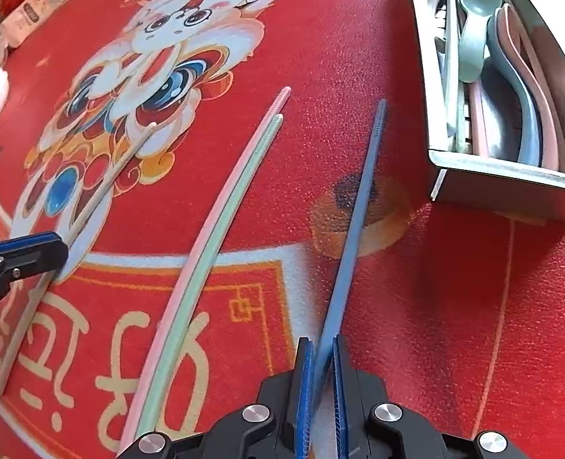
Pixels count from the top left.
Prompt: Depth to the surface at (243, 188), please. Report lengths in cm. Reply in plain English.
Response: Estimated at 16.2 cm.

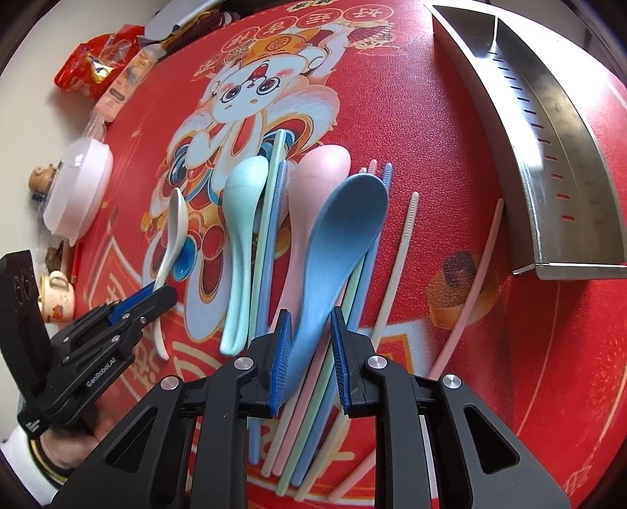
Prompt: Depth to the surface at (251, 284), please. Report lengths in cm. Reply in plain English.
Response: Estimated at 15.6 cm.

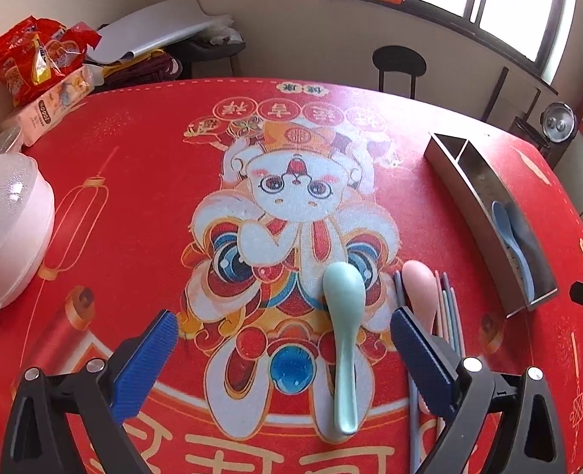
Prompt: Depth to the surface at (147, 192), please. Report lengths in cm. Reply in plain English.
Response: Estimated at 27.5 cm.

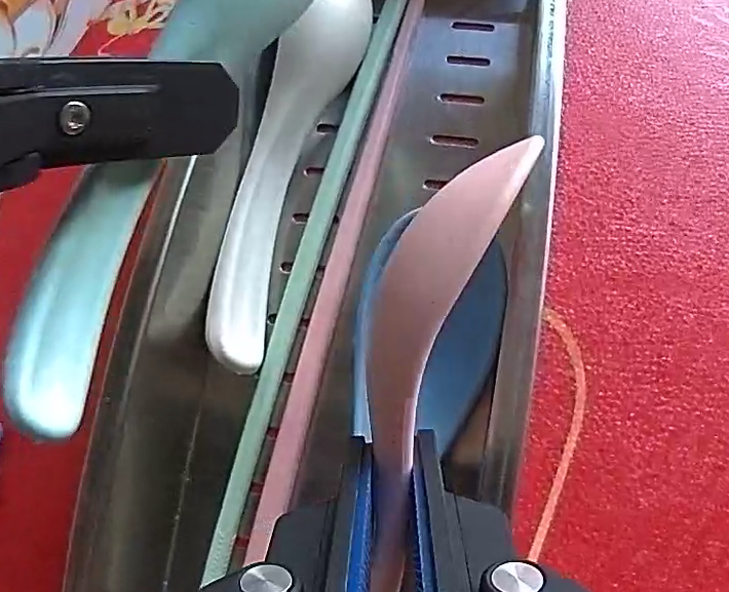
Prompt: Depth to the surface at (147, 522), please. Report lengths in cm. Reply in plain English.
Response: Estimated at 15.1 cm.

